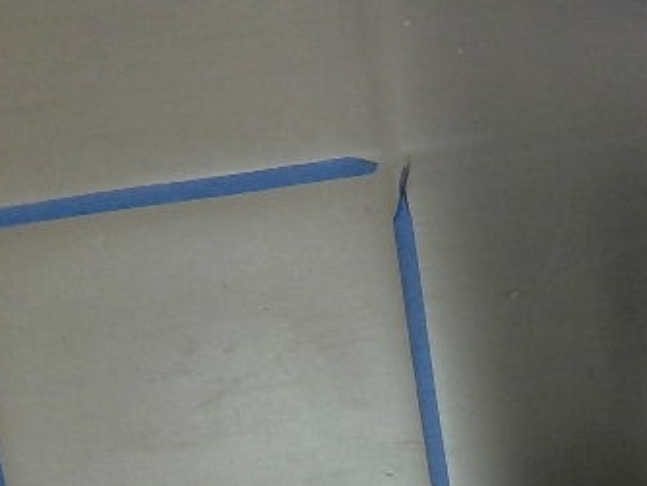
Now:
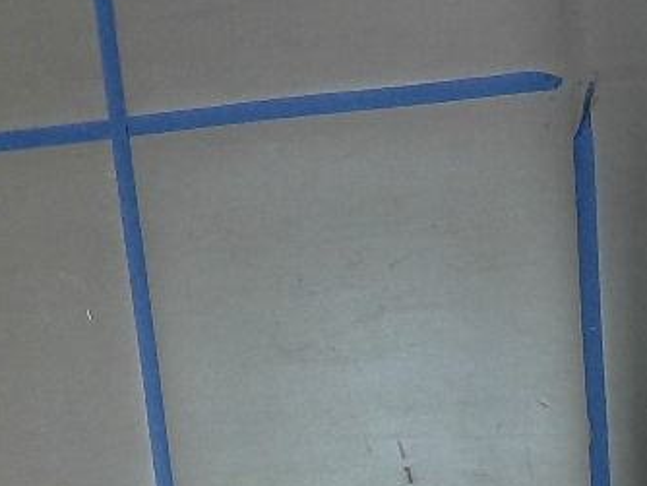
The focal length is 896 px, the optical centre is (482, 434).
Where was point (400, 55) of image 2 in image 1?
[217, 146]
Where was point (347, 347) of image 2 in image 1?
[191, 432]
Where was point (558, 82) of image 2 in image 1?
[374, 167]
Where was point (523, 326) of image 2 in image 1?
[362, 401]
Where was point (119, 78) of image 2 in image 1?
out of view
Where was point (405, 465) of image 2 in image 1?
out of view
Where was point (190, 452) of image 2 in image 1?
out of view
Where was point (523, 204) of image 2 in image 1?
[352, 284]
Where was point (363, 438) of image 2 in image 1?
out of view
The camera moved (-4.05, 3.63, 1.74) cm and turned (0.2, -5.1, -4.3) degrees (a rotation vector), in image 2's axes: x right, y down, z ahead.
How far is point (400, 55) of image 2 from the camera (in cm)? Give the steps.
Match in image 1: (217, 146)
Lens distortion: small
Without the rotation = (217, 146) rotated by (-0.2, 5.1, 4.3) degrees = (323, 140)
Shift in y = 140 - 55 = 85 px
Pixels from centre = 140 - 434 = -294 px
Depth = (focal length * move down - pixels from centre * move ahead) / shift = (896 * 3.63 - (-294) * 1.74) / 85 = (3252.48 - (-511.56)) / 85 = 3764.04 / 85 = 44.3 cm
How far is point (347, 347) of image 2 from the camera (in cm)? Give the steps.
Match in image 1: (191, 432)
Lens distortion: small
Without the rotation = (191, 432) rotated by (-0.2, 5.1, 4.3) degrees = (278, 417)
Shift in y = 417 - 347 = 70 px
Pixels from centre = 417 - 434 = -17 px
Depth = (focal length * move down - pixels from centre * move ahead) / shift = (896 * 3.63 - (-17) * 1.74) / 70 = (3252.48 - (-29.58)) / 70 = 3282.06 / 70 = 46.9 cm
